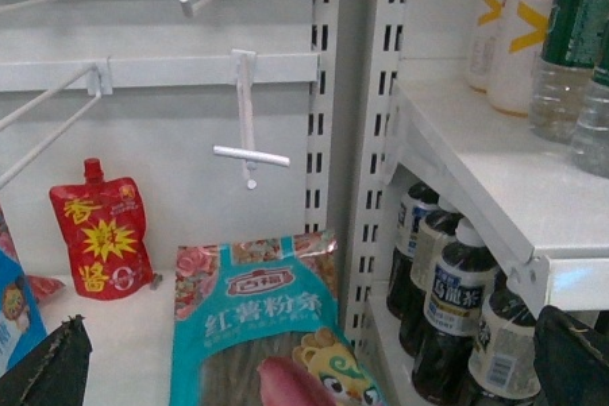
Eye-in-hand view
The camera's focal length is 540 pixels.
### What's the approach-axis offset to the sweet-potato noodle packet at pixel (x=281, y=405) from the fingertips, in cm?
23.1 centimetres.

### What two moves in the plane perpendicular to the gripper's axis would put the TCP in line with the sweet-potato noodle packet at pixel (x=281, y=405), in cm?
1.1 centimetres to the right; 28.7 centimetres down.

